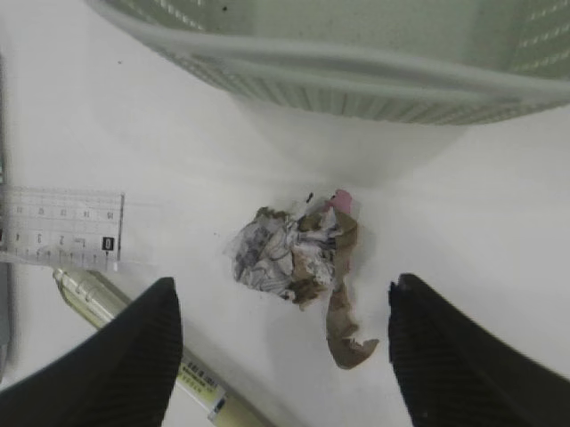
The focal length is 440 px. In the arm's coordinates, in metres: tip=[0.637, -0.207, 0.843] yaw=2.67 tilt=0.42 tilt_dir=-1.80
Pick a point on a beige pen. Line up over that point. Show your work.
Beige pen: at (87, 293)
Where the gripper would land: (293, 262)
Offset right in the picture ≈ -0.081 m
Offset up in the picture ≈ -0.013 m
Picture right, in the arm's axes = (cos(yaw), sin(yaw)) = (cos(2.67), sin(2.67)) = (-0.891, 0.454)
Picture up, in the arm's axes = (-sin(yaw), cos(yaw)) = (-0.454, -0.891)
Move = offset right × picture right + offset up × picture up = -0.081 × (-0.891, 0.454) + (-0.013) × (-0.454, -0.891) = (0.078, -0.025) m
Goal = tip + move = (0.637, -0.207) + (0.078, -0.025) = (0.715, -0.232) m
Length of the move = √(0.078² + (-0.025)²) = 0.082 m
Already lined up (within 0.02 m)? 0.082 ≥ 0.02, so no
